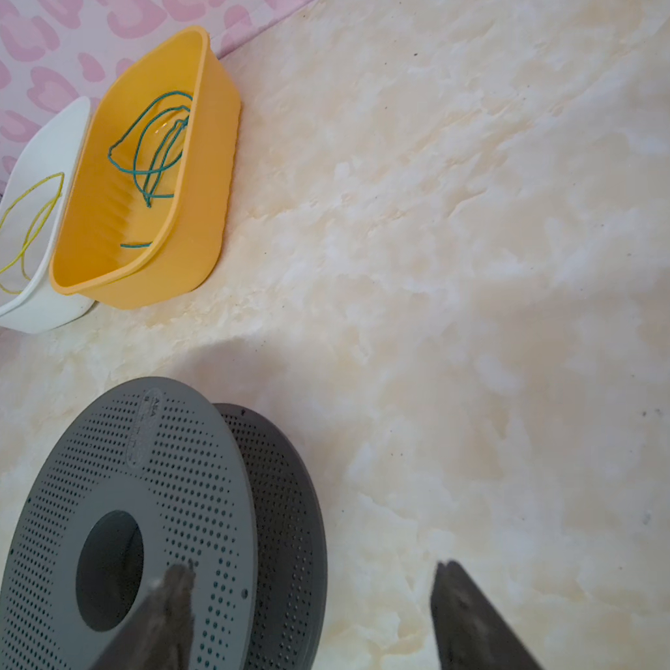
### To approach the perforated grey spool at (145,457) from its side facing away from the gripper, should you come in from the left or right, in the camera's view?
Left.

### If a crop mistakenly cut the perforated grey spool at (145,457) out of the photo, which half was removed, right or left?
Left.

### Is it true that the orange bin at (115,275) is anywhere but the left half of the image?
No.

